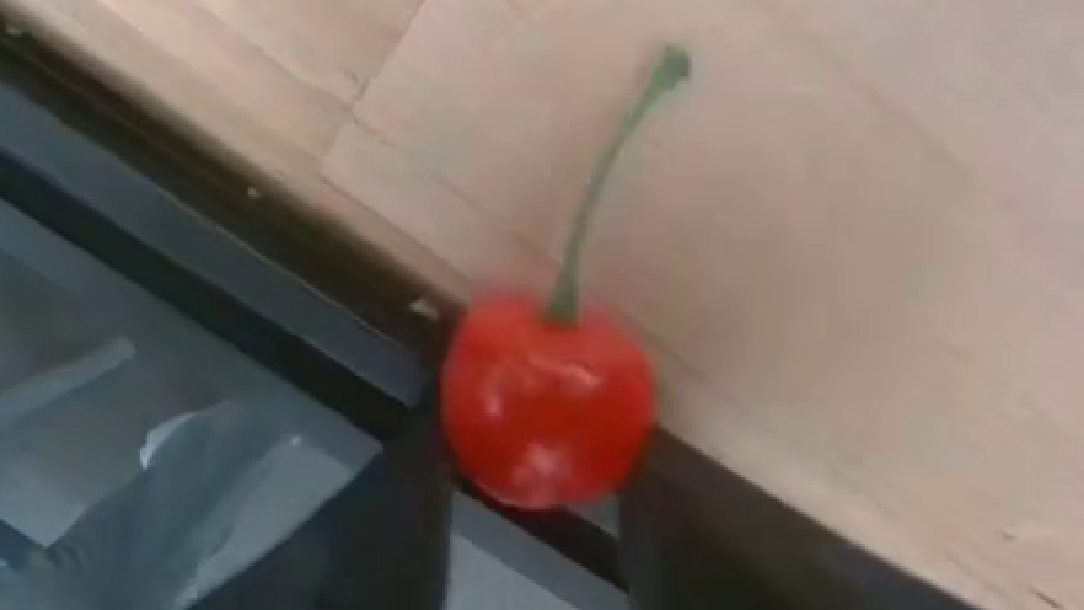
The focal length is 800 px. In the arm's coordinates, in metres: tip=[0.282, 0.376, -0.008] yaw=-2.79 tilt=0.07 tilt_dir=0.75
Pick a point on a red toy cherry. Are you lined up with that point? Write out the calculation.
Red toy cherry: pixel (544, 392)
Spot straight below the gripper: (546, 444)
Gap right in the image ≈ -0.001 m
Gap up in the image ≈ 0.014 m
Image right, in the arm's axes = (cos(yaw), sin(yaw)) = (cos(-2.79), sin(-2.79)) = (-0.939, -0.344)
Image up, in the arm's axes = (-sin(yaw), cos(yaw)) = (0.344, -0.939)
Move = gap right × image right + gap up × image up = -0.001 × (-0.939, -0.344) + 0.014 × (0.344, -0.939) = (0.006, -0.013) m
Target = tip + move = (0.282, 0.376) + (0.006, -0.013) = (0.288, 0.363) m
Length of the move = √(0.006² + (-0.013)²) = 0.014 m
Lined up (within 0.02 m)? 0.014 < 0.02, so yes
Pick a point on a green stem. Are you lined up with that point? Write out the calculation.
Green stem: pixel (662, 77)
Spot straight below the gripper: (546, 444)
Gap right in the image ≈ 0.012 m
Gap up in the image ≈ 0.049 m
Image right, in the arm's axes = (cos(yaw), sin(yaw)) = (cos(-2.79), sin(-2.79)) = (-0.939, -0.344)
Image up, in the arm's axes = (-sin(yaw), cos(yaw)) = (0.344, -0.939)
Move = gap right × image right + gap up × image up = 0.012 × (-0.939, -0.344) + 0.049 × (0.344, -0.939) = (0.006, -0.050) m
Target = tip + move = (0.282, 0.376) + (0.006, -0.050) = (0.288, 0.326) m
Length of the move = √(0.006² + (-0.050)²) = 0.050 m
Lined up (within 0.02 m)? 0.050 ≥ 0.02, so no
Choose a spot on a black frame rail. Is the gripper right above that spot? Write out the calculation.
Black frame rail: pixel (156, 217)
Spot straight below the gripper: (546, 444)
Gap right in the image ≈ -0.051 m
Gap up in the image ≈ 0.032 m
Image right, in the arm's axes = (cos(yaw), sin(yaw)) = (cos(-2.79), sin(-2.79)) = (-0.939, -0.344)
Image up, in the arm's axes = (-sin(yaw), cos(yaw)) = (0.344, -0.939)
Move = gap right × image right + gap up × image up = -0.051 × (-0.939, -0.344) + 0.032 × (0.344, -0.939) = (0.059, -0.013) m
Target = tip + move = (0.282, 0.376) + (0.059, -0.013) = (0.341, 0.363) m
Length of the move = √(0.059² + (-0.013)²) = 0.060 m
Lined up (within 0.02 m)? 0.060 ≥ 0.02, so no
